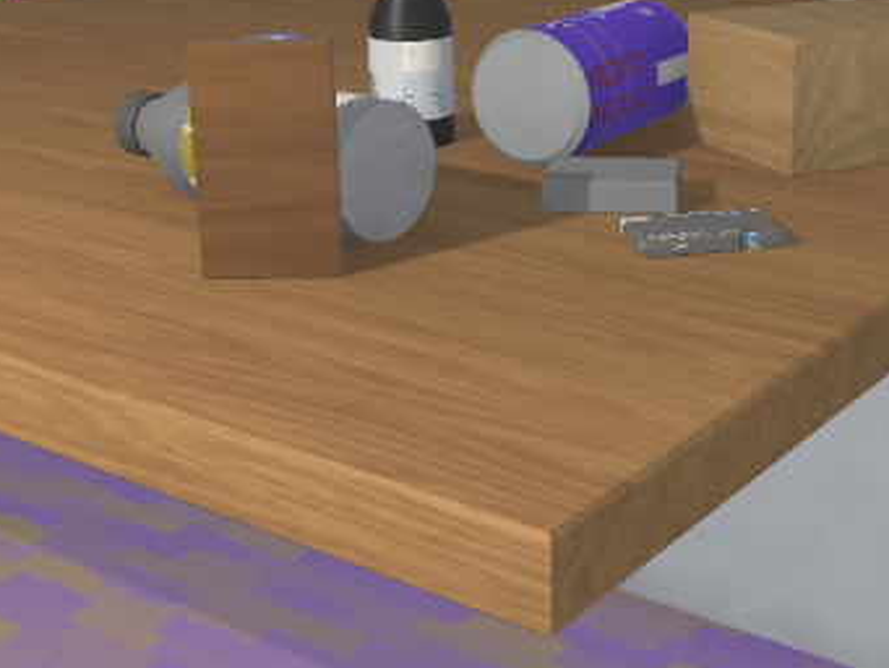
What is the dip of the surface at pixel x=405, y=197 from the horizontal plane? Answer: 90°
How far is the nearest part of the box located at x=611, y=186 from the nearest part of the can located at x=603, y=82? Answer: 2.1 cm
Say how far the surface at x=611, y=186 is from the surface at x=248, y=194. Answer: 16.2 cm
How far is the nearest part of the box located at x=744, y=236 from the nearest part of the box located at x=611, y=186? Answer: 2.2 cm
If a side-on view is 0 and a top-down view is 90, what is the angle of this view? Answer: 21°
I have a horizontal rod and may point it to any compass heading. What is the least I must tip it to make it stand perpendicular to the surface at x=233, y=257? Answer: 0°
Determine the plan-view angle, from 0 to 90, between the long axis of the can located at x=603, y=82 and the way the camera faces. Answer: 36°
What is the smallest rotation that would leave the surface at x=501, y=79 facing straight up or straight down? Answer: 90°
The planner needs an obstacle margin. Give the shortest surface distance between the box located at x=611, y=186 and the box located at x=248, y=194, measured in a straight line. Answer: 10.5 cm
